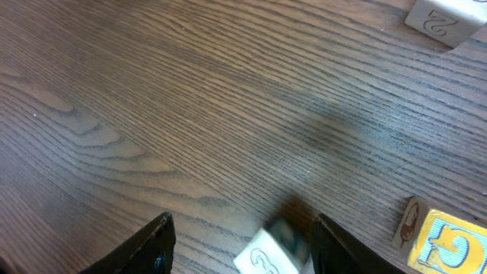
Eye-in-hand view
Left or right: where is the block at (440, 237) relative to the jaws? right
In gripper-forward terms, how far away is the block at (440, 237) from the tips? 0.4in
